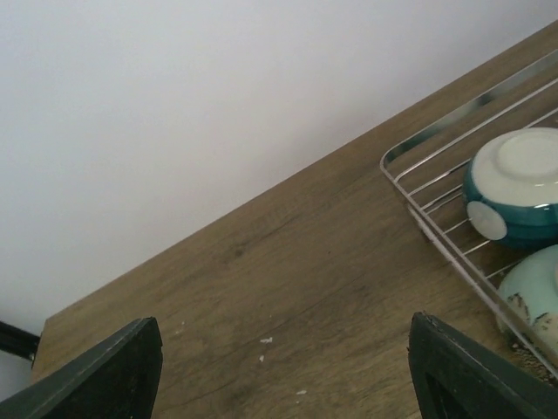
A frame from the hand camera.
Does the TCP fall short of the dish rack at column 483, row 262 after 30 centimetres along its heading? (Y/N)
N
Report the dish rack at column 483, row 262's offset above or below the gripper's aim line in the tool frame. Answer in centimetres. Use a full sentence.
The up/down offset of the dish rack at column 483, row 262 from the tool axis, in the gripper's frame, is 11.5 centimetres down.
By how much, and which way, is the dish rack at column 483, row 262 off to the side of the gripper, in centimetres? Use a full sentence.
The side-to-side move that centers the gripper on the dish rack at column 483, row 262 is 19.9 centimetres right.
